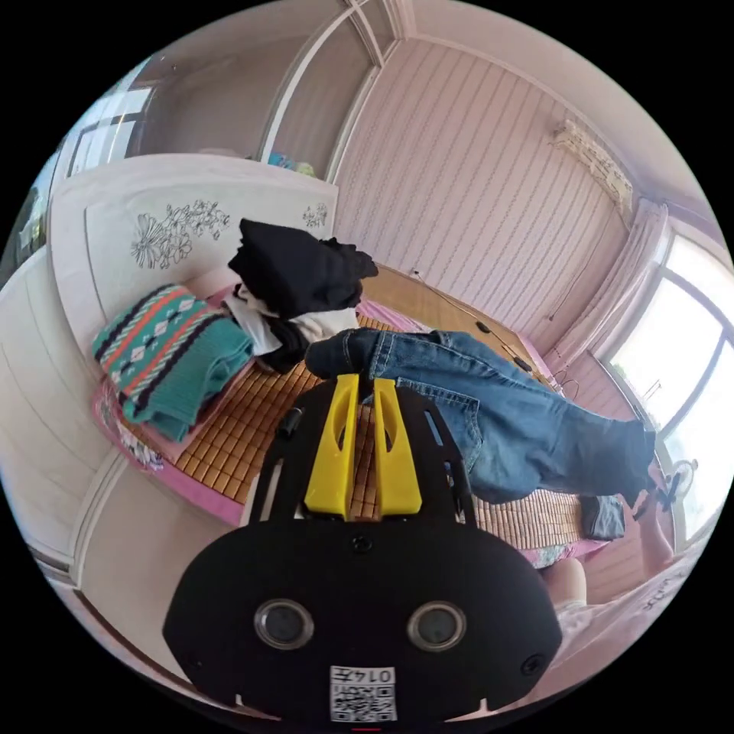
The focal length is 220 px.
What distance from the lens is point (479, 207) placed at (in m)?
1.405

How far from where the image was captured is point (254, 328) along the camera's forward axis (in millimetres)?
428

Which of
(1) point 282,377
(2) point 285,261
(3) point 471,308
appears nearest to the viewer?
(2) point 285,261

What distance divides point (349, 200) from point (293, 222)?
91.2 centimetres

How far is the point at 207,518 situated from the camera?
30.1 centimetres

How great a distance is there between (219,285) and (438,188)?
185.5 centimetres

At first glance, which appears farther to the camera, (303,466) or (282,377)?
(282,377)

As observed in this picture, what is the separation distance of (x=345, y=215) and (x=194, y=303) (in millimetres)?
1830

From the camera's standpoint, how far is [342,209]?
1618mm

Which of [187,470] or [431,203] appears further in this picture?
[431,203]

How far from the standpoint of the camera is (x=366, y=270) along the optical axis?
145.2 cm

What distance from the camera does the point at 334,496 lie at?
2.44 inches

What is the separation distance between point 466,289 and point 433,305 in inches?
28.64

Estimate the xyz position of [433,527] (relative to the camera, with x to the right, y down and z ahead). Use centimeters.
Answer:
(1.8, 4.2, 4.9)

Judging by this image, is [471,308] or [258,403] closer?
[258,403]

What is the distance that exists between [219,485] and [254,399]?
22.6cm

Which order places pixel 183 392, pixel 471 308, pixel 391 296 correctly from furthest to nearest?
1. pixel 471 308
2. pixel 391 296
3. pixel 183 392

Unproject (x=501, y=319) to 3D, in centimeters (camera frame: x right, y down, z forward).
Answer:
(142.2, -59.8, 203.1)

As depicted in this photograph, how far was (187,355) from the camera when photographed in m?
0.312

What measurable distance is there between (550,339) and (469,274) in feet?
4.389

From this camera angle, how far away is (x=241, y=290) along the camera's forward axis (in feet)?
1.339

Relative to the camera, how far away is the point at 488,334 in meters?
1.554

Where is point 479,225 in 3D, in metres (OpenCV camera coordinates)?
(0.988, -1.339, 1.505)
